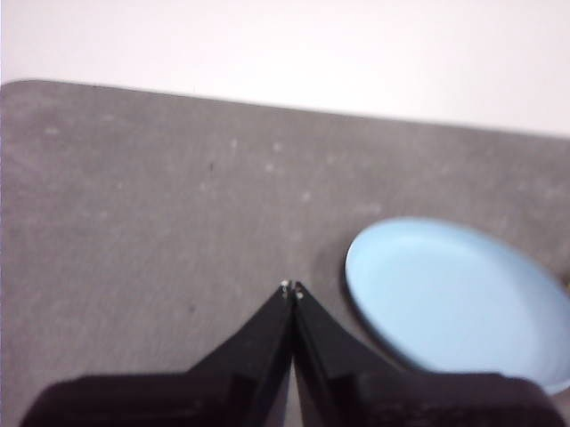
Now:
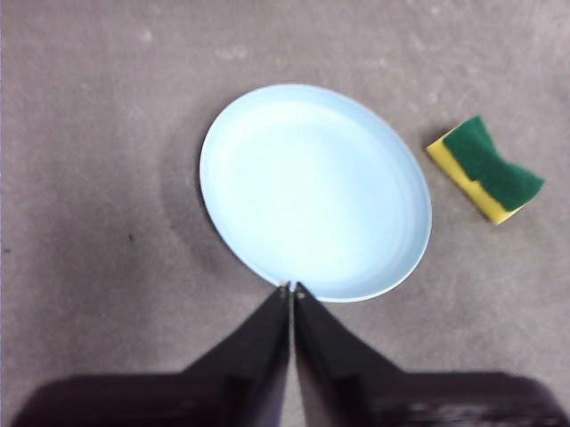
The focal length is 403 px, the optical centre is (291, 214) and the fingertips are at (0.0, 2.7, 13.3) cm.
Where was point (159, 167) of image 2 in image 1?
[311, 272]
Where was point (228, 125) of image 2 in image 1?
[368, 245]
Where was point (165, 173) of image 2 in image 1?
[315, 277]
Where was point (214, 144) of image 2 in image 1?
[356, 255]
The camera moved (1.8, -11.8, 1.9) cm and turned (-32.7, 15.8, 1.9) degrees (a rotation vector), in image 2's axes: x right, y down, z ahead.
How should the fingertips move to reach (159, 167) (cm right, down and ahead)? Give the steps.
Same point in image 1: (311, 272)
Lens distortion: small
Corrected for the turn = (311, 272) rotated by (32.7, -15.8, -1.9) degrees = (190, 28)
Shift in y = 28 − 167 = -139 px
Pixels from centre = 28 − 214 = -186 px
Depth = (focal length × move down − pixels from centre × move ahead) / shift = (403 × (-11.8) − (-186) × 1.9) / (-139) = (-4755.4 − (-353.4)) / (-139) = -4402 / (-139) = 31.7 cm
Right of the camera = (x − centre x) × depth / focal length = (159 − 291) × 31.7 / 403 = -10.4 cm
Down from the camera = (y − centre y) × depth / focal length = (167 − 214) × 31.7 / 403 = -3.7 cm
From the fingertips = (right, down, depth) − fingertips = (-10.4, -3.7, 31.7) − (0.0, 2.7, 13.3) = (-10.4, -6.4, 18.4) cm
Would closing now pinch that exact spot? no
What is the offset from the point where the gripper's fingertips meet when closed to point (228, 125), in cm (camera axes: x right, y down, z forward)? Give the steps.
Same point in image 1: (368, 245)
Lens distortion: small
Corrected for the turn = (368, 245) rotated by (32.7, -15.8, -1.9) degrees = (252, -4)
Shift in y = -4 − 125 = -129 px
Pixels from centre = -4 − 214 = -218 px
Depth = (focal length × move down − pixels from centre × move ahead) / shift = (403 × (-11.8) − (-218) × 1.9) / (-129) = (-4755.4 − (-414.2)) / (-129) = -4341.2 / (-129) = 33.7 cm
Right of the camera = (x − centre x) × depth / focal length = (228 − 291) × 33.7 / 403 = -5.3 cm
Down from the camera = (y − centre y) × depth / focal length = (125 − 214) × 33.7 / 403 = -7.4 cm
From the fingertips = (right, down, depth) − fingertips = (-5.3, -7.4, 33.7) − (0.0, 2.7, 13.3) = (-5.3, -10.1, 20.4) cm
Would closing now pinch that exact spot? no
